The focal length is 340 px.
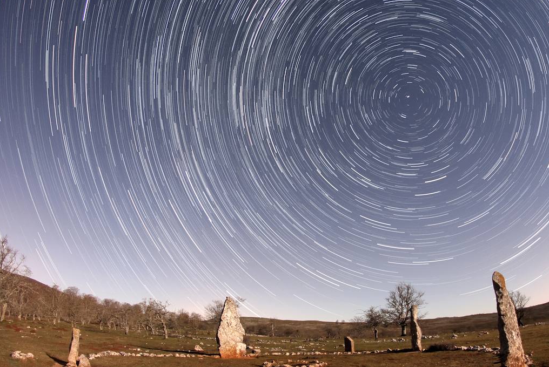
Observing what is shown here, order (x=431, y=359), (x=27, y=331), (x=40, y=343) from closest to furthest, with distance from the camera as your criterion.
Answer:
(x=431, y=359)
(x=40, y=343)
(x=27, y=331)

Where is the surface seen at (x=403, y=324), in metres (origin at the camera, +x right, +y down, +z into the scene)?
(29.04, 31.69, 70.61)

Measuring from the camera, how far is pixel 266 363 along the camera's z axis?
32.3 meters

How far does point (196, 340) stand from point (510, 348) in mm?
60232

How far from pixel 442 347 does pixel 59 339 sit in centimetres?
5128

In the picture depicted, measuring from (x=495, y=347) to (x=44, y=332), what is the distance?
6692 centimetres

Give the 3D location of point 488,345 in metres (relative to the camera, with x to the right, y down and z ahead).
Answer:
(24.34, 18.41, 34.57)

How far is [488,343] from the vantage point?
118 ft

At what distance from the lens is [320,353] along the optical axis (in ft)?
139

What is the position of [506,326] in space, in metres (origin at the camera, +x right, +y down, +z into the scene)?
(13.99, 8.68, 18.36)

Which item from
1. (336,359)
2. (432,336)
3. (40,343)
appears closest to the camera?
(336,359)

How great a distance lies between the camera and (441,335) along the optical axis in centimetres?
7282

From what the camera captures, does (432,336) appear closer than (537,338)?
No

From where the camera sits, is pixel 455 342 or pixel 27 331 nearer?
pixel 455 342

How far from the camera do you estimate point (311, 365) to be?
1153 inches

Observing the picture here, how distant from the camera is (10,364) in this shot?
2564 cm

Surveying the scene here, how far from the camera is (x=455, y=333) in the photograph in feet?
219

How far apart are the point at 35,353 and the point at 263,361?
69.8ft

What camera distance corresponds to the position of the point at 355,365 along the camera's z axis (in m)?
29.6

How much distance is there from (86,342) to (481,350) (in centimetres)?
5209

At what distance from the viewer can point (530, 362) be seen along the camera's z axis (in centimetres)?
2080

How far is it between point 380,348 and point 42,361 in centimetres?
3962

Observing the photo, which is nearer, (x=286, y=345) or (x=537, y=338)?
(x=537, y=338)
